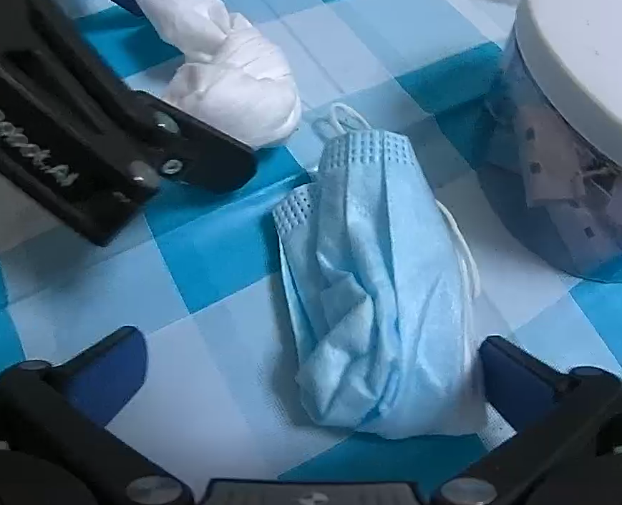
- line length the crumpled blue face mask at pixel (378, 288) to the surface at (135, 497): 8.5 cm
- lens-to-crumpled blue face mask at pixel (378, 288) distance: 13.3 cm
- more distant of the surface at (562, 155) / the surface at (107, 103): the surface at (562, 155)
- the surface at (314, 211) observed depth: 15.6 cm
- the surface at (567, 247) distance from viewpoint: 16.0 cm
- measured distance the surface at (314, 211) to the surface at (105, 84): 7.1 cm
